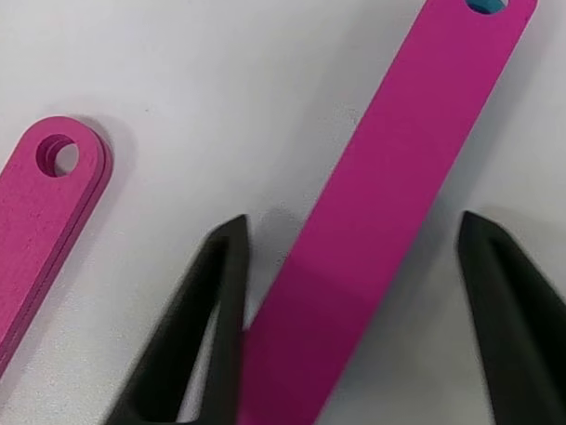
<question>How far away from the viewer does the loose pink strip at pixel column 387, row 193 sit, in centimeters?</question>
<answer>around 11.5 cm</answer>
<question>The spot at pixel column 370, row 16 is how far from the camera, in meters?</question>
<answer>around 0.137 m</answer>
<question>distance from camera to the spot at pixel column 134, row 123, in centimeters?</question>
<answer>around 13.7 cm</answer>
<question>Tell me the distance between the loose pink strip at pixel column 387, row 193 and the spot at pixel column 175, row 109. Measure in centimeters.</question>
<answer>around 5.2 cm</answer>
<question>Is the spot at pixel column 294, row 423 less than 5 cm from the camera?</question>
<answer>no</answer>
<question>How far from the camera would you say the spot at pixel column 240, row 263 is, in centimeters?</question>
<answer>around 11.6 cm</answer>
